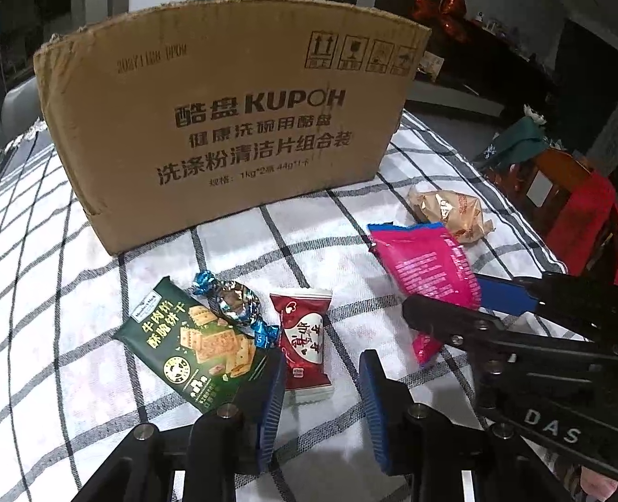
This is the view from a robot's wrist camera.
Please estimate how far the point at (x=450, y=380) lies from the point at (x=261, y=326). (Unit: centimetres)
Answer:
~11.9 centimetres
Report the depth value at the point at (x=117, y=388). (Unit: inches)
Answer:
~4.7 inches
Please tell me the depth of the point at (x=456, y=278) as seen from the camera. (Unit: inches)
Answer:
~5.3 inches
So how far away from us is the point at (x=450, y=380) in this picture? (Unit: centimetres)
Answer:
~14.7 centimetres
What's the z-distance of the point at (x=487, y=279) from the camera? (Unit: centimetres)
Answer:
~13.6 centimetres
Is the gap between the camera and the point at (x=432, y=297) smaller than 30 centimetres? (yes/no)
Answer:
yes
